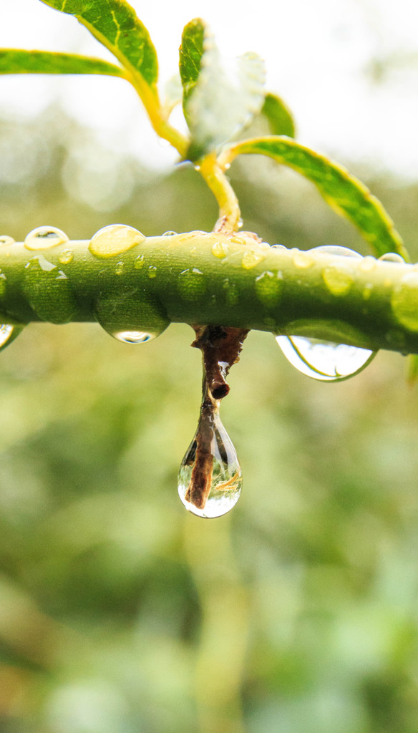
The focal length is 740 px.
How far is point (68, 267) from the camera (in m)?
0.034
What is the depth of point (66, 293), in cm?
3.4
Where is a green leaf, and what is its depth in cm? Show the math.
Pixel: (331, 188)
Edge pixels: (244, 140), (409, 258)
Apparent size = sqrt((409 - 244)^2 + (258 - 140)^2) = 203 px
Actual size ≈ 1.2 cm
Distance from the camera = focal length * actual size / apparent size = 740 * 1.2 / 203 = 4.4 cm
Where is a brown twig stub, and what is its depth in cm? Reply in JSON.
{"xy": [212, 393], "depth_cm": 3.7}
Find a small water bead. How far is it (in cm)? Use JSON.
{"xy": [210, 474], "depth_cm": 3.8}
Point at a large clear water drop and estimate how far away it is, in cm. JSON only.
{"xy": [326, 350], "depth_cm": 3.4}
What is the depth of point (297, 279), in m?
0.031
